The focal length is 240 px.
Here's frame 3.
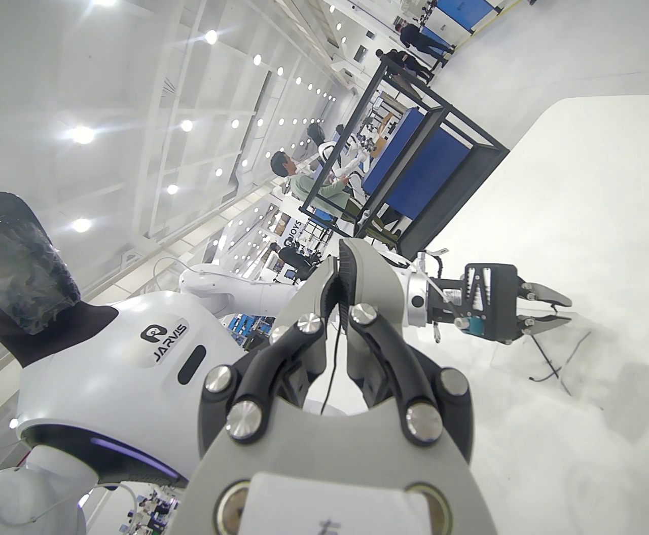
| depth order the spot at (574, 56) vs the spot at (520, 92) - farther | The spot at (520, 92) |
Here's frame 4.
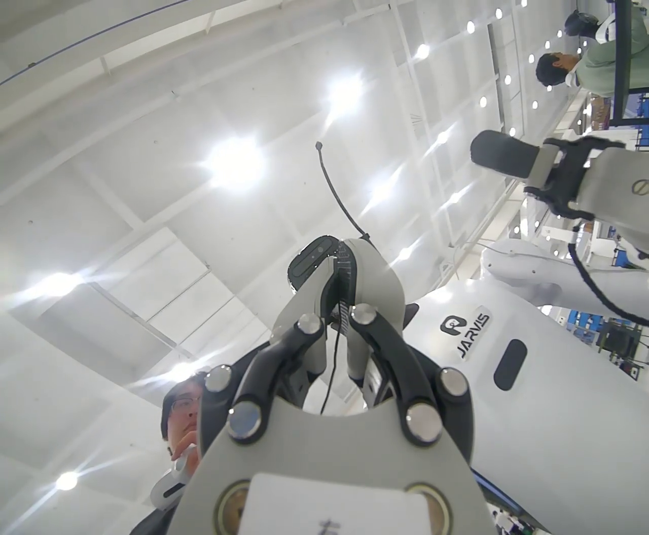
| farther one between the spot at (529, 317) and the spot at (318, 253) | The spot at (318, 253) |
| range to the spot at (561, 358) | 0.29 meters |
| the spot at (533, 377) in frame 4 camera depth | 0.28 meters |
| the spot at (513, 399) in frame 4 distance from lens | 0.27 meters |
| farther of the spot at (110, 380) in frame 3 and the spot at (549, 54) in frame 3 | The spot at (549, 54) in frame 3 |
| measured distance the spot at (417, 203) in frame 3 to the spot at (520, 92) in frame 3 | 1.47 meters |
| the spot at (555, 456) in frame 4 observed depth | 0.24 meters |
